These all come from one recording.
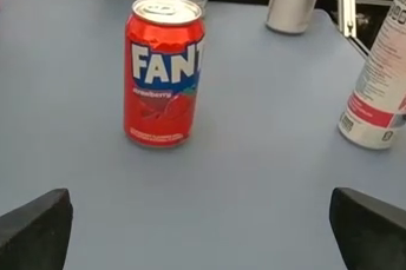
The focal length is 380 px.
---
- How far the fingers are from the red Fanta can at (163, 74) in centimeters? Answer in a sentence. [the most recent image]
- The red Fanta can at (163, 74) lies roughly 22.2cm from the fingertips.
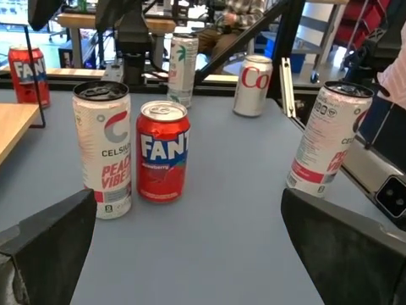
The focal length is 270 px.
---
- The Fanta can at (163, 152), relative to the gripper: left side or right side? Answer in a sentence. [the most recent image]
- The lateral correction needed for the Fanta can at (163, 152) is to the left.
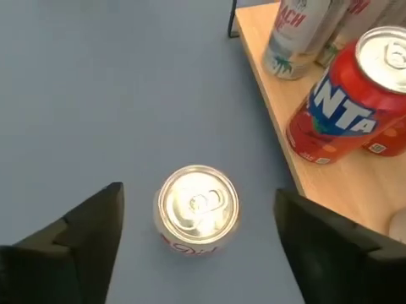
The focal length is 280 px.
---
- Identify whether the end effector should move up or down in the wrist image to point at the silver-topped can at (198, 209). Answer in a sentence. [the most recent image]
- In image space, the end effector points at the silver-topped can at (198, 209) after moving down.
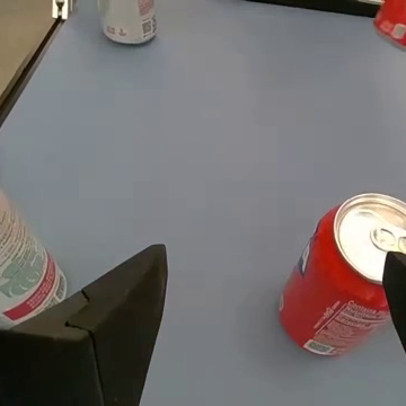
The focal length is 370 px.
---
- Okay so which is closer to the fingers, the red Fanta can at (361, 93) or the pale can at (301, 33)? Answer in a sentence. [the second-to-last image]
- Of the pale can at (301, 33) and the red Fanta can at (361, 93), the fingertips are closer to the red Fanta can.
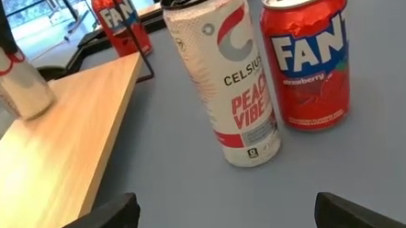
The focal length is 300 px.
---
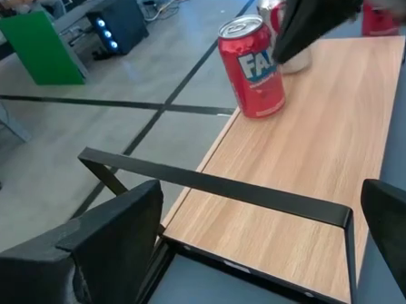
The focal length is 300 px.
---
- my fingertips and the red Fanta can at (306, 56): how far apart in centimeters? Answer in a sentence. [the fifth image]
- Distance from the claw tips to the red Fanta can at (306, 56) is estimated at 17.8cm.
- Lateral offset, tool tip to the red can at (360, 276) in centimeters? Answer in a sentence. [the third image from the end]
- The side-to-side move that centers the gripper on the red can at (360, 276) is 4.5cm right.
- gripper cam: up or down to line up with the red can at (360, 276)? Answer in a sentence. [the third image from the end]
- In the wrist camera image, pointing straight at the red can at (360, 276) requires the gripper to move down.
